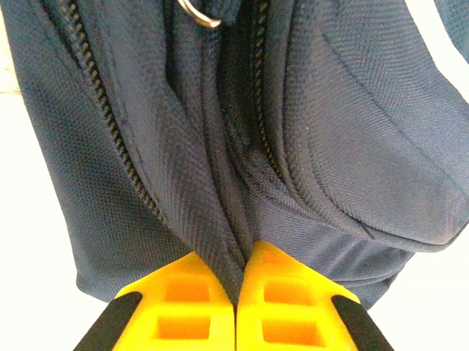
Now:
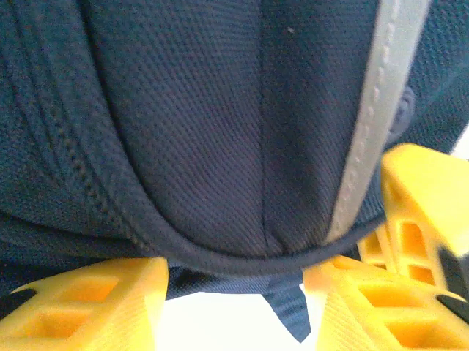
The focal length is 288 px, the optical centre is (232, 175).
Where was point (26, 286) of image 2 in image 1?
on the gripper
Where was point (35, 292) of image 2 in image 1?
on the gripper
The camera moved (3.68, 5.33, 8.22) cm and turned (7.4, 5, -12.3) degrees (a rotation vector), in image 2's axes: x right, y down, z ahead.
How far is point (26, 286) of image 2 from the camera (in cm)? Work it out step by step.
Match in image 1: it moves with the camera, so can't triangulate
Estimated depth ≈ 6.5 cm
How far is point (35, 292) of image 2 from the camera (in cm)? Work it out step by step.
Match in image 1: it moves with the camera, so can't triangulate
Estimated depth ≈ 6.3 cm
